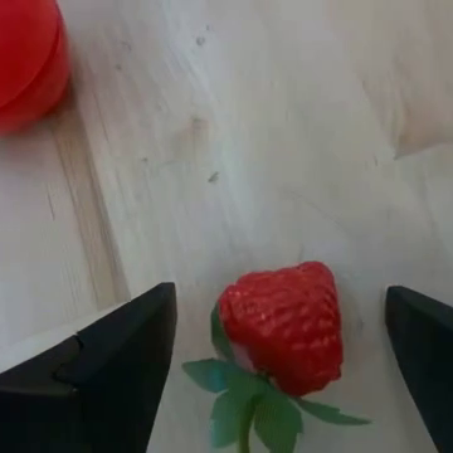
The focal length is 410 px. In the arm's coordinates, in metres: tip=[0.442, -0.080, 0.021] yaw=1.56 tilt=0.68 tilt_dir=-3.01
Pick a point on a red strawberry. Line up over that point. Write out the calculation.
Red strawberry: pixel (279, 329)
Where the gripper would land: (282, 301)
Error right in the picture: about 0.000 m
Error up in the picture: about -0.009 m
Picture right, in the arm's axes = (cos(yaw), sin(yaw)) = (cos(1.56), sin(1.56)) = (0.011, 1.000)
Picture up, in the arm's axes = (-sin(yaw), cos(yaw)) = (-1.000, 0.011)
Move = error right * picture right + error up * picture up = 0.000 * (0.011, 1.000) + (-0.009) * (-1.000, 0.011) = (0.009, 0.000) m
Goal = tip + move = (0.442, -0.080) + (0.009, 0.000) = (0.451, -0.080) m
Length of the move = sqrt(0.009^2 + 0.000^2) = 0.009 m
Lined up before the move (within 0.02 m)? 0.009 < 0.02, so yes
